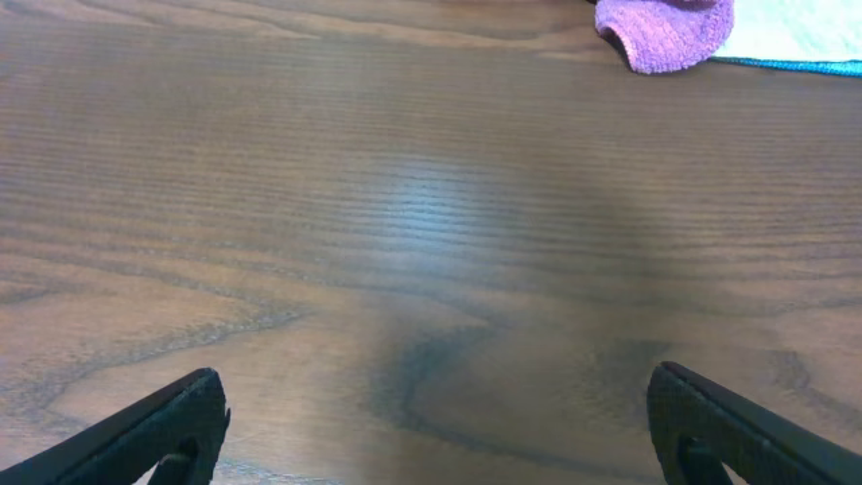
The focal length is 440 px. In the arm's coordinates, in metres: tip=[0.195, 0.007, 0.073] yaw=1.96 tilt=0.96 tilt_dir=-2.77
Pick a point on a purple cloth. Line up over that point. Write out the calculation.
Purple cloth: at (671, 33)
Going straight down, the gripper lands at: (418, 442)
Offset right in the picture ≈ 0.145 m
Offset up in the picture ≈ 0.223 m
Picture right, in the arm's axes = (cos(yaw), sin(yaw)) = (cos(1.96), sin(1.96)) = (-0.379, 0.925)
Picture up, in the arm's axes = (-sin(yaw), cos(yaw)) = (-0.925, -0.379)
Move = offset right × picture right + offset up × picture up = 0.145 × (-0.379, 0.925) + 0.223 × (-0.925, -0.379) = (-0.261, 0.050) m
Target = tip + move = (0.195, 0.007) + (-0.261, 0.050) = (-0.066, 0.057) m
Length of the move = √((-0.261)² + 0.050²) = 0.266 m
Lined up to begin with (within 0.02 m)? 0.266 ≥ 0.02, so no
